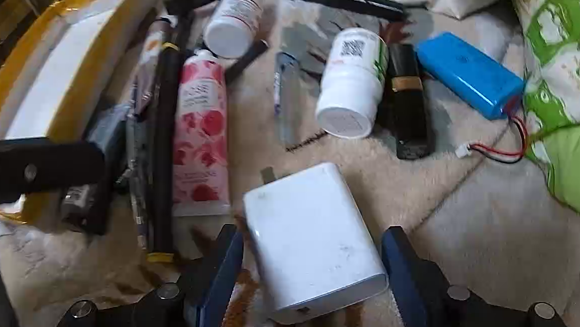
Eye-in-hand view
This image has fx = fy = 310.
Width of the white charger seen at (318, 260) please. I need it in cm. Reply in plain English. The white charger seen at (318, 260) measures 4.4 centimeters across.
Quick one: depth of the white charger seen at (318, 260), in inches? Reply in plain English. The camera sees the white charger seen at (318, 260) at a depth of 4.3 inches.
